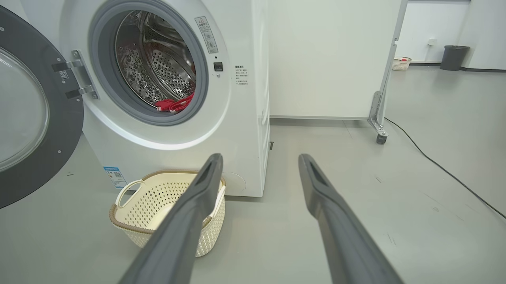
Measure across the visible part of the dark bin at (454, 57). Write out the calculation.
Real size: about 22.6 cm
Edge pixels: (443, 55), (463, 60)
Apparent size = sqrt((463 - 443)^2 + (60 - 55)^2) = 21 px
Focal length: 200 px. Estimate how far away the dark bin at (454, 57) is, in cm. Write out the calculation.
Depth = focal length * real size / apparent size = 200 * 22.6 / 21 = 215.2 cm
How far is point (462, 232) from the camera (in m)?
0.527
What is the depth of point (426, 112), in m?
1.246
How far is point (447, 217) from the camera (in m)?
0.578
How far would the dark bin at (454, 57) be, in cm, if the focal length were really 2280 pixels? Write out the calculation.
Depth = focal length * real size / apparent size = 2280 * 22.6 / 21 = 2453.7 cm
